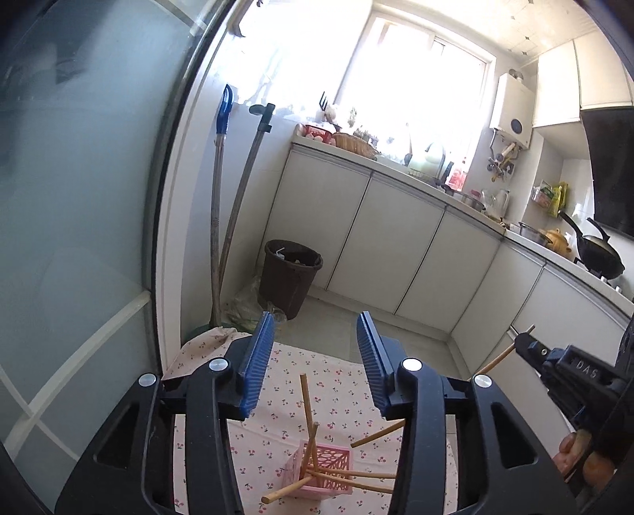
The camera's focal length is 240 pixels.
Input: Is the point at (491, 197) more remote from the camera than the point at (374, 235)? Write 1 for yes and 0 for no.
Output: 1
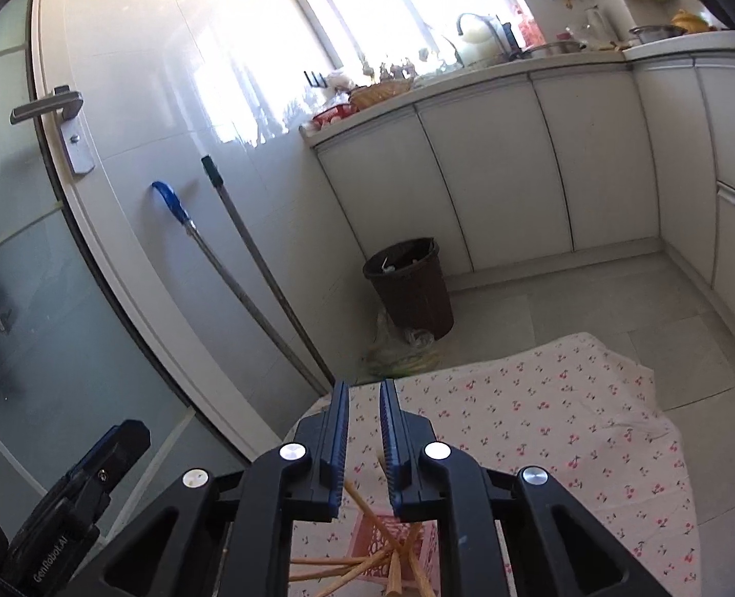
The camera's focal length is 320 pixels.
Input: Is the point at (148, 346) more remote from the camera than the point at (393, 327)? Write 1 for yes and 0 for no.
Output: 0
